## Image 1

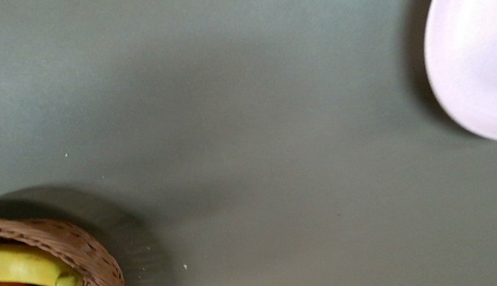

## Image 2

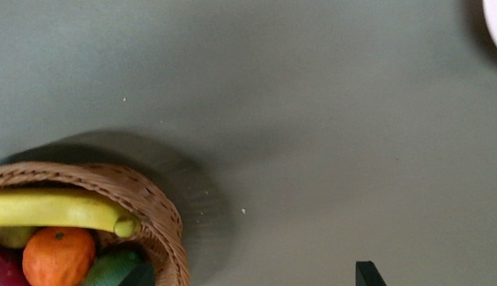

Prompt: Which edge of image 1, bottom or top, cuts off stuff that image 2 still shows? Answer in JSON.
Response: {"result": "bottom"}

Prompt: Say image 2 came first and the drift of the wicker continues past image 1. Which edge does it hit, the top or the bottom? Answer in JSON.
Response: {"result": "the bottom"}

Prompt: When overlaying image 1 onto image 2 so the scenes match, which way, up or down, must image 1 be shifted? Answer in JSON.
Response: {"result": "up"}

